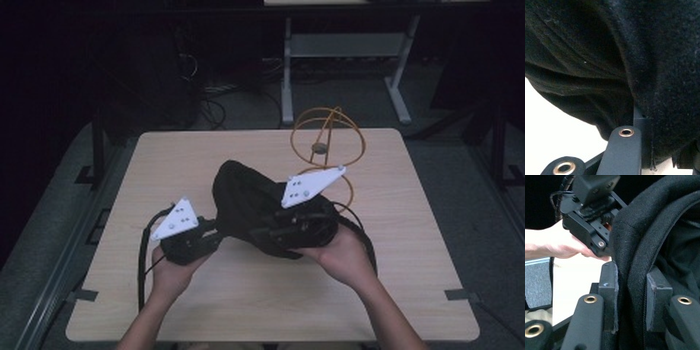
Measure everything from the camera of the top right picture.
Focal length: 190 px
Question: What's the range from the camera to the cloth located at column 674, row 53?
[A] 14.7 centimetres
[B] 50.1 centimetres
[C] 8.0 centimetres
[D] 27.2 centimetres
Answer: C

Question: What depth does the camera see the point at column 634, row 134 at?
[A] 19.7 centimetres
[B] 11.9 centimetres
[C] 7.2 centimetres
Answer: C

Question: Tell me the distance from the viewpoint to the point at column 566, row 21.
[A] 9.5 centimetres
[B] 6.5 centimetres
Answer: A

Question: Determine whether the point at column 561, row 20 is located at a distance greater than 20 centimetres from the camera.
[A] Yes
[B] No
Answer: B

